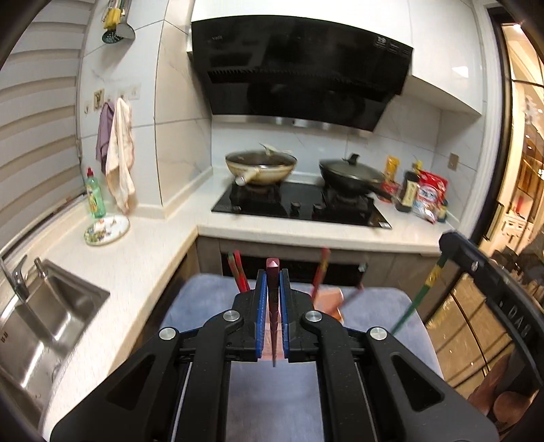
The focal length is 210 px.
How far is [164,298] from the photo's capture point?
0.496 m

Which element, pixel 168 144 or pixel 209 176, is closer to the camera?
pixel 168 144

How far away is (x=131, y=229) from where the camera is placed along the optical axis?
25.65 inches

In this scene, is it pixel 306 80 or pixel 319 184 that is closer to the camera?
pixel 306 80

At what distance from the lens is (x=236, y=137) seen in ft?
3.740

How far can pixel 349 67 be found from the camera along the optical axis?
0.630 metres

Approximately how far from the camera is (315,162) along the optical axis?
118.4 cm

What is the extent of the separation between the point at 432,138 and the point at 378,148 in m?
0.447

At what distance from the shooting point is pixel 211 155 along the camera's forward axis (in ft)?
3.934

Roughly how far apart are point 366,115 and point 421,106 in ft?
1.614

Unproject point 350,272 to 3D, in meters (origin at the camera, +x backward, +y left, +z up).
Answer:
(-0.811, -0.323, -0.214)

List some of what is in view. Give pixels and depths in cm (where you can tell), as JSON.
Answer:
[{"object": "gray mat", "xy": [391, 306], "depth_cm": 51.6}, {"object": "red chopstick", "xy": [273, 306]}, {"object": "kitchen counter", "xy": [143, 245], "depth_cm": 58.2}]

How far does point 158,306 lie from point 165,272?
0.096 m

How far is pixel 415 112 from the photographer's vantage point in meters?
0.960

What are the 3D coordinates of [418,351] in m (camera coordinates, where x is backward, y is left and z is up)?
(-0.368, -0.381, -0.342)

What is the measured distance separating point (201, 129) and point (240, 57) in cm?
44.3

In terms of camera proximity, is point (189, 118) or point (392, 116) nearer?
point (189, 118)

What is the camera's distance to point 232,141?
1.153 meters
